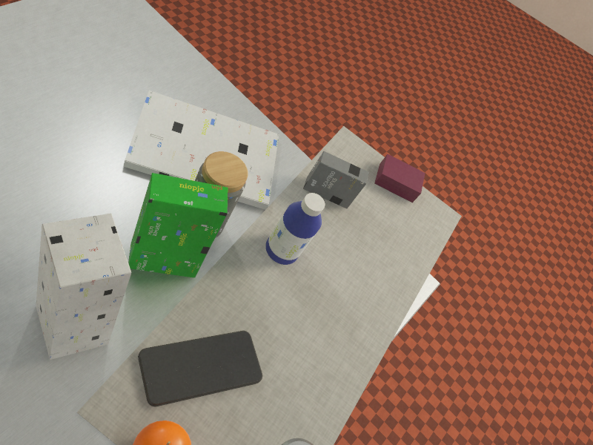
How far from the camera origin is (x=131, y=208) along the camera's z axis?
0.865m

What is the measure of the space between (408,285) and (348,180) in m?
0.195

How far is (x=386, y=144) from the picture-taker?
2576 millimetres

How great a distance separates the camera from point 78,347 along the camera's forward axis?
2.346ft

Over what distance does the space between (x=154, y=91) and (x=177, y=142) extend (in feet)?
0.403

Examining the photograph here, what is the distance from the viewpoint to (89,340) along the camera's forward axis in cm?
71.0

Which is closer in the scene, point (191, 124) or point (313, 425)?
point (313, 425)

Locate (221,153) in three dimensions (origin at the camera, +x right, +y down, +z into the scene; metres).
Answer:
(-0.100, -0.092, 0.802)

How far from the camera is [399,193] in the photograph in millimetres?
1076

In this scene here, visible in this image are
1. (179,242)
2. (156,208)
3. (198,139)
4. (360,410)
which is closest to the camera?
(156,208)

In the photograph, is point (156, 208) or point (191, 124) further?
point (191, 124)

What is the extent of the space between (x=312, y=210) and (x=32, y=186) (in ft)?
1.260

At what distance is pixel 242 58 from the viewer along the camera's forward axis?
2536 mm

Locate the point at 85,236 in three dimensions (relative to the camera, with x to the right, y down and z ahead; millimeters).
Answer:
(-211, 14, 605)

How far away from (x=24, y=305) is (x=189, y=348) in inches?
8.12

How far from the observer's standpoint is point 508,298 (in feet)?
7.705

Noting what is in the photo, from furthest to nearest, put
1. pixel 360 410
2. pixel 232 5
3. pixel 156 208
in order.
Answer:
pixel 232 5
pixel 360 410
pixel 156 208

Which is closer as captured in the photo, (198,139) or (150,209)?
(150,209)

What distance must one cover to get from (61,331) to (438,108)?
97.52 inches

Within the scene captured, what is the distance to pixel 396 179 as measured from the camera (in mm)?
1059

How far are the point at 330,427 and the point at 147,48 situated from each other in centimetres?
69.7

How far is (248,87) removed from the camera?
245.3cm

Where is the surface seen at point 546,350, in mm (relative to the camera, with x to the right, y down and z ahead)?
(943, 482, 2276)
